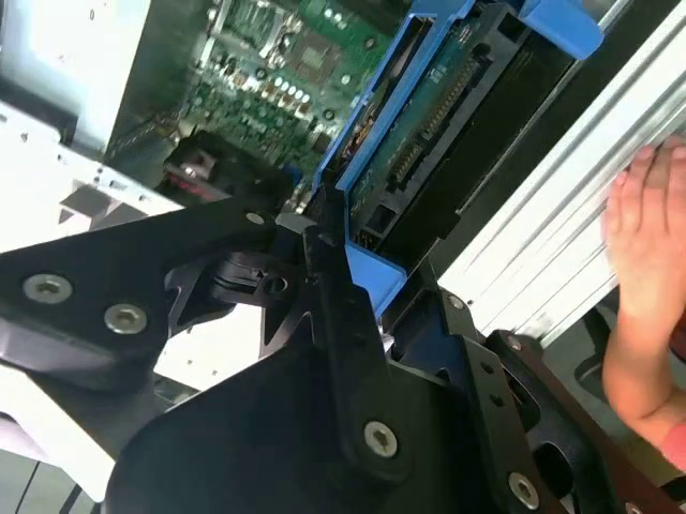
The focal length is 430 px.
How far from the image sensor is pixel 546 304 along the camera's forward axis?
551 millimetres

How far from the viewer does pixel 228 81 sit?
0.407m

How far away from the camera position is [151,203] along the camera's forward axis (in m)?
0.308

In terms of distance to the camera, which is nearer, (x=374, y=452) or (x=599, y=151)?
(x=374, y=452)

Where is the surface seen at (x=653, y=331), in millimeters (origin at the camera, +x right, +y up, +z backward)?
(373, -91, -502)

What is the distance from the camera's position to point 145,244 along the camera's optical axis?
8.3cm

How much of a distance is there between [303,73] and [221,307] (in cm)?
34.9

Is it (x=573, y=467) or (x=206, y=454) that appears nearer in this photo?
(x=206, y=454)

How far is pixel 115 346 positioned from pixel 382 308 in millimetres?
77

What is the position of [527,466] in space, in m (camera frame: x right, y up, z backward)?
(0.032, -0.036, -0.073)

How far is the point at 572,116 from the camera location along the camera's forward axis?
10.23 inches

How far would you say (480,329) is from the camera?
57.8 cm

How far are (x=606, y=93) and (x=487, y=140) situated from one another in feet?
1.309

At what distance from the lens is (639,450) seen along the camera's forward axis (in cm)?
184.2

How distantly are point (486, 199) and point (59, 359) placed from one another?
0.901ft

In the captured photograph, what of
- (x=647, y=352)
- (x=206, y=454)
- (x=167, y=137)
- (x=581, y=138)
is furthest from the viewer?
(x=647, y=352)

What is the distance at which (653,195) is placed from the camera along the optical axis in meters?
0.431

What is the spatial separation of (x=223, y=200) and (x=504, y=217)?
0.443 metres

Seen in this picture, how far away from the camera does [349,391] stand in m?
0.068

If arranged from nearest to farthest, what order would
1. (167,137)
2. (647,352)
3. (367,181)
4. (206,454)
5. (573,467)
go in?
(206,454), (573,467), (367,181), (167,137), (647,352)

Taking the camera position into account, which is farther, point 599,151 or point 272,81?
point 599,151

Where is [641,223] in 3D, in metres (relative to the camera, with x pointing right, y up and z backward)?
(0.319, 0.034, -0.446)

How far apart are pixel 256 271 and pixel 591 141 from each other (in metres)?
0.457
